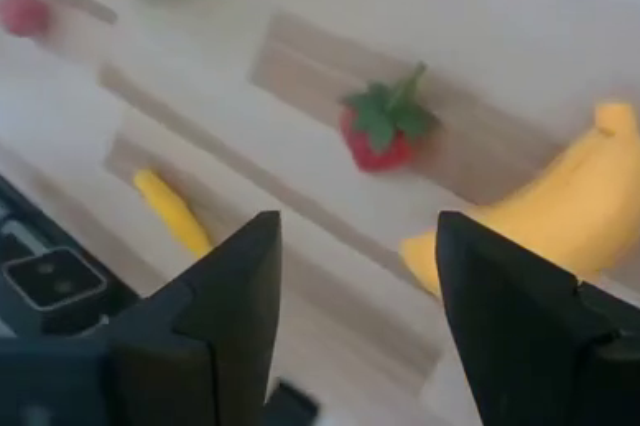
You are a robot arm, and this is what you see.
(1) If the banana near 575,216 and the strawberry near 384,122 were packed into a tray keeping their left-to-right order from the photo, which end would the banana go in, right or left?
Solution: right
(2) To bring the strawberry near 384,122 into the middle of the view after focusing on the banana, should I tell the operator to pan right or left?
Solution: left
